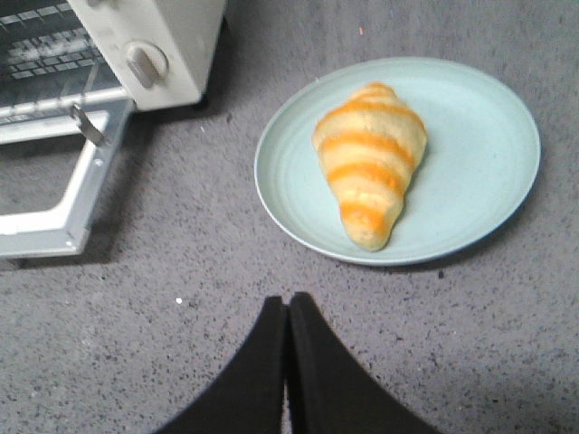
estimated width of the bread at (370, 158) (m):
0.08
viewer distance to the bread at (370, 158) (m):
0.30
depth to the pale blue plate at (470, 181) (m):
0.31
